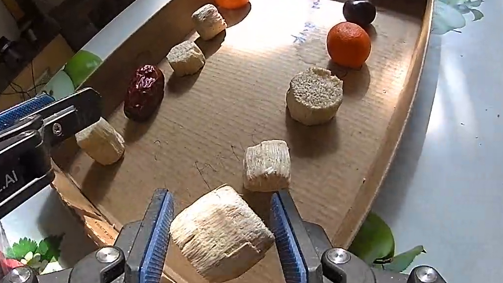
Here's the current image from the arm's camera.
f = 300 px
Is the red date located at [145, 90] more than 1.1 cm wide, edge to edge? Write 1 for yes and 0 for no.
1

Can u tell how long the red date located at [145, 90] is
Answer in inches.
1.7

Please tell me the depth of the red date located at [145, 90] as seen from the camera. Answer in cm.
21.4

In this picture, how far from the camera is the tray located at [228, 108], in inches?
8.2

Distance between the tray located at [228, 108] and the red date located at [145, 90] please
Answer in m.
0.061

